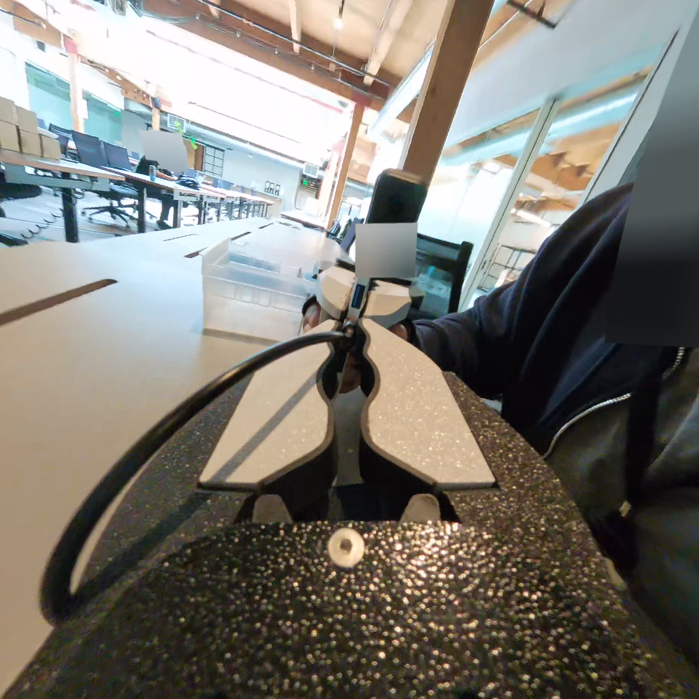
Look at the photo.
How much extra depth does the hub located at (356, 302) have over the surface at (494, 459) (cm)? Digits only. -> 9.3
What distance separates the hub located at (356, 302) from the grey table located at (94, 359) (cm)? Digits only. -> 28.7
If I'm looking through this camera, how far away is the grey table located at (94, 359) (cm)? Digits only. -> 28.8
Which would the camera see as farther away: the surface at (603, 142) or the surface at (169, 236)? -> surface at (603, 142)
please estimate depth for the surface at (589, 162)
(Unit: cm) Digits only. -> 359.2
